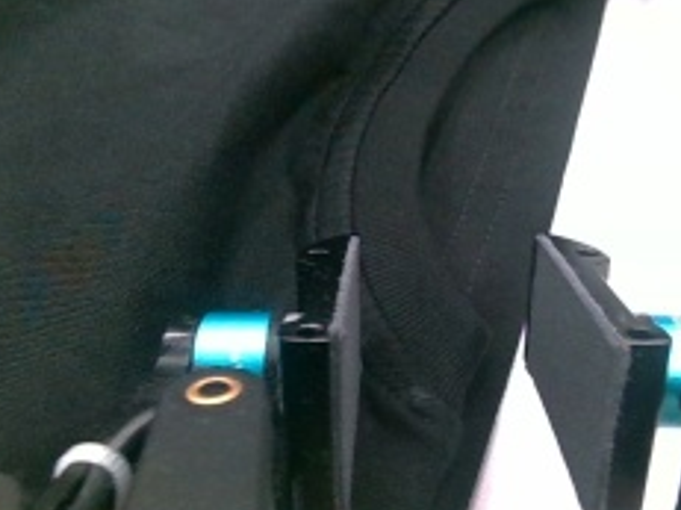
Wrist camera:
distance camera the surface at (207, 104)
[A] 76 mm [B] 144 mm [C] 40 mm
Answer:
B
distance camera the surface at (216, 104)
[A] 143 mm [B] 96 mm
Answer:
A
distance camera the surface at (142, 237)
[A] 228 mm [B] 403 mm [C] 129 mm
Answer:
C
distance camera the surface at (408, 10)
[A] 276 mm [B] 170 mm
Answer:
B
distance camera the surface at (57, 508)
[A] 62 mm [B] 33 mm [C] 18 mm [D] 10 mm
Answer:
A
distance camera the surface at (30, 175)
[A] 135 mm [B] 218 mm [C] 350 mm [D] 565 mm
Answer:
A
